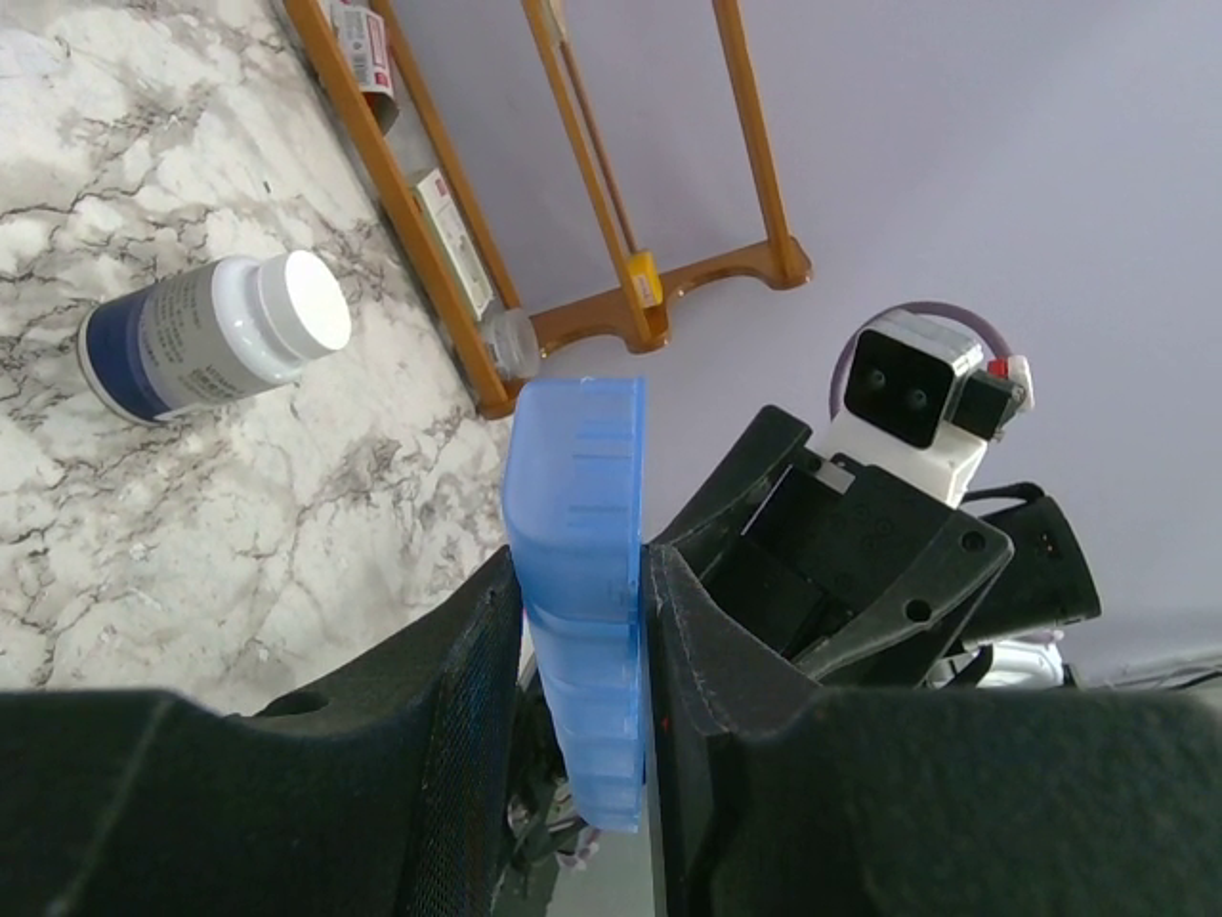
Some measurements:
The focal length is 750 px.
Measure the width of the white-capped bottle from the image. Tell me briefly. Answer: Close to 4.7 cm.
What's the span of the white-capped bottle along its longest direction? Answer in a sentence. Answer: It measures roughly 9.4 cm.
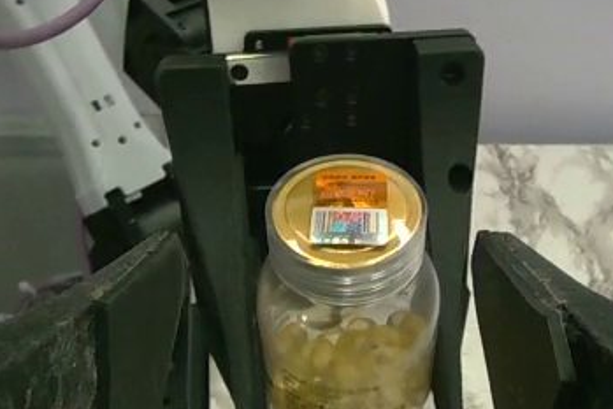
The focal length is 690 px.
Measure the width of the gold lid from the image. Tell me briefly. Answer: Close to 3.8 cm.
